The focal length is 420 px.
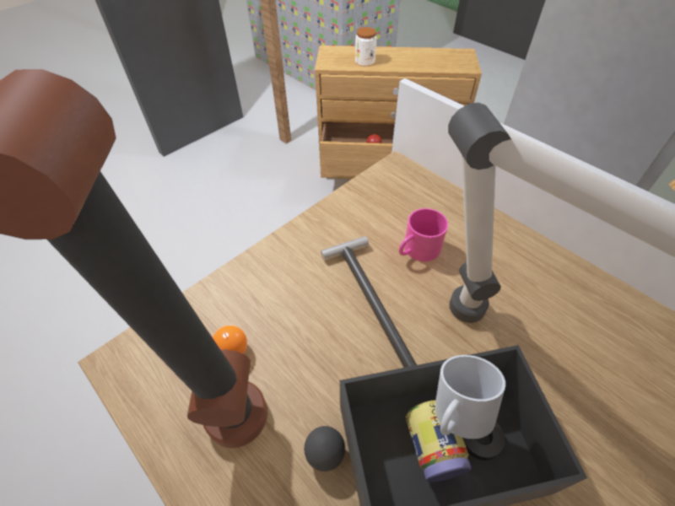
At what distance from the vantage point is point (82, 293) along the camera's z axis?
163.5cm

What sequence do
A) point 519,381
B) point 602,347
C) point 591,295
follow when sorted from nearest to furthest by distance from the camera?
point 519,381
point 602,347
point 591,295

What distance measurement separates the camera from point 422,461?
2.089 ft

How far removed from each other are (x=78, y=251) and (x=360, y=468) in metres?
0.449

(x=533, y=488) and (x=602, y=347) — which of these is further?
(x=602, y=347)

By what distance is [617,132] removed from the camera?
131.4cm

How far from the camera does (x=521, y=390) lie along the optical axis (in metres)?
0.687

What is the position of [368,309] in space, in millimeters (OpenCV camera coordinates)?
(64, 117, 871)

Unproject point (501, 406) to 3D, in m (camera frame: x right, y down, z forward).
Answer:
(0.290, 0.271, 0.738)

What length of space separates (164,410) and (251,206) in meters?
1.293

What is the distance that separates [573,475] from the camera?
58.1cm

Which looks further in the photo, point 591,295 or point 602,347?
point 591,295

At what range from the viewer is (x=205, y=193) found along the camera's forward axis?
6.533 ft

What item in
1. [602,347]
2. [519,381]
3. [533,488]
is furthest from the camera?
[602,347]

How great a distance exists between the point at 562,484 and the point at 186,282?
144.2 centimetres

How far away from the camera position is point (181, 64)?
6.433ft

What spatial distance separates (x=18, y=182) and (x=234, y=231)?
159.8 centimetres

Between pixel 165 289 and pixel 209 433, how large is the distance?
37.6 centimetres

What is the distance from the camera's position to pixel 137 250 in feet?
1.207

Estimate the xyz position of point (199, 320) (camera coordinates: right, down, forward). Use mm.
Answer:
(-164, 81, 497)

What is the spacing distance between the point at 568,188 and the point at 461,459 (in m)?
0.415

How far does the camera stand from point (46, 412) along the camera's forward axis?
1344mm
